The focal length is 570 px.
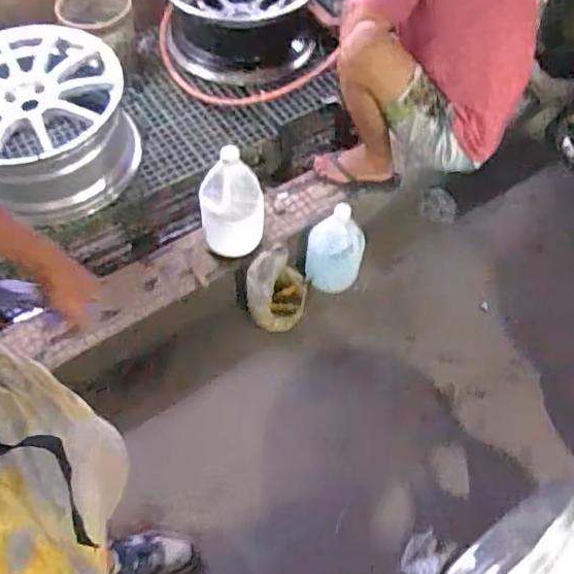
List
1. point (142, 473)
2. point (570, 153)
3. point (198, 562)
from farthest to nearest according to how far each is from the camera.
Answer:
point (570, 153), point (142, 473), point (198, 562)

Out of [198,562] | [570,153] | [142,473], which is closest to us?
[198,562]

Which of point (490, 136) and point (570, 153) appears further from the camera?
point (570, 153)

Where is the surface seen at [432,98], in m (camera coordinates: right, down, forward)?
(0.329, -0.425, 1.357)

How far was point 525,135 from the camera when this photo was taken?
2.00 m

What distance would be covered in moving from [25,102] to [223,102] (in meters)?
0.53

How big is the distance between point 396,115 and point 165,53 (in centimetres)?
80.0

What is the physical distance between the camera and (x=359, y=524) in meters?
1.30

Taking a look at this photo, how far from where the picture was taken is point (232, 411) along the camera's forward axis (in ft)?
4.76

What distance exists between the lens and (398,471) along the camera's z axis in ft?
4.52

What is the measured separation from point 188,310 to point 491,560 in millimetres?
920

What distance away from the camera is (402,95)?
1.33 meters

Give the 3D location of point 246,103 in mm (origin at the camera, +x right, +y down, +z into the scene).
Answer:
(-114, -509, 1655)

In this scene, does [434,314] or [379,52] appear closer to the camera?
[379,52]

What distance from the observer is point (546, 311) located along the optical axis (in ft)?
5.13

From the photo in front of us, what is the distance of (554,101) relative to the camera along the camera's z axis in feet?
6.22

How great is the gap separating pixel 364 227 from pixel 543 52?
813 millimetres

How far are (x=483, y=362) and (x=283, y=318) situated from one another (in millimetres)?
542

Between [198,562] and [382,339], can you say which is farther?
[382,339]

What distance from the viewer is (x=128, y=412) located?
139.6 cm

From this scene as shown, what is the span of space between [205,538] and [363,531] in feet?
1.20

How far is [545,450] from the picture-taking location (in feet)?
4.70

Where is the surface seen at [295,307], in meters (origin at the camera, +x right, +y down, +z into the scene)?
(0.020, 0.054, 1.455)
